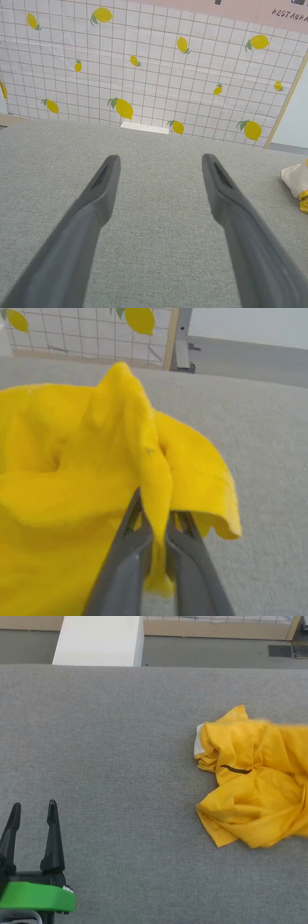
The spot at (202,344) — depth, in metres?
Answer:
0.989
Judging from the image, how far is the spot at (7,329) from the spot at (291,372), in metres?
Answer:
0.910
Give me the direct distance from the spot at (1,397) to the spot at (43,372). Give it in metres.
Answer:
0.144
